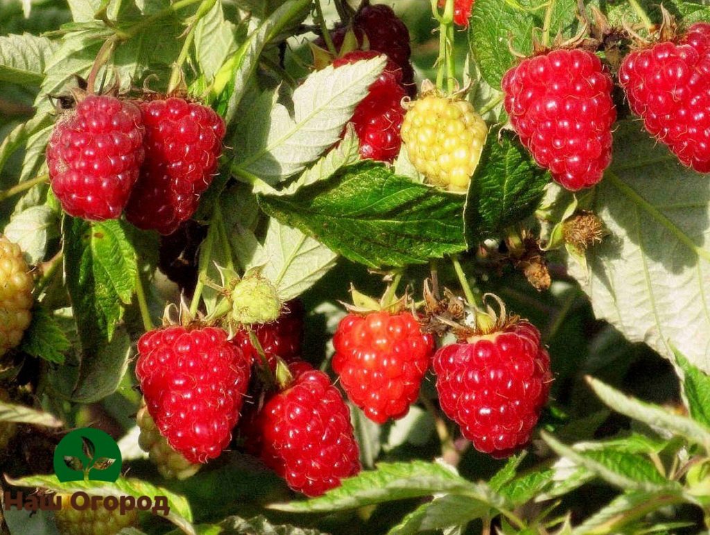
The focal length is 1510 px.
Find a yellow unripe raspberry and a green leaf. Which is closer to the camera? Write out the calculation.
Yellow unripe raspberry: at (444, 140), depth: about 28.3 cm
Green leaf: at (393, 488), depth: about 24.7 cm
Depths: 24.7 < 28.3
Closer to the camera: green leaf
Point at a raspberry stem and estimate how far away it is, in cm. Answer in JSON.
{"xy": [202, 271], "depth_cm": 29.3}
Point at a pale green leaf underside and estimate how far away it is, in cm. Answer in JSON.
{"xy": [304, 123], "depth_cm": 29.8}
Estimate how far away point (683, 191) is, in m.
0.319
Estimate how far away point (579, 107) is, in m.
0.274
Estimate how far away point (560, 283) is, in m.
0.387
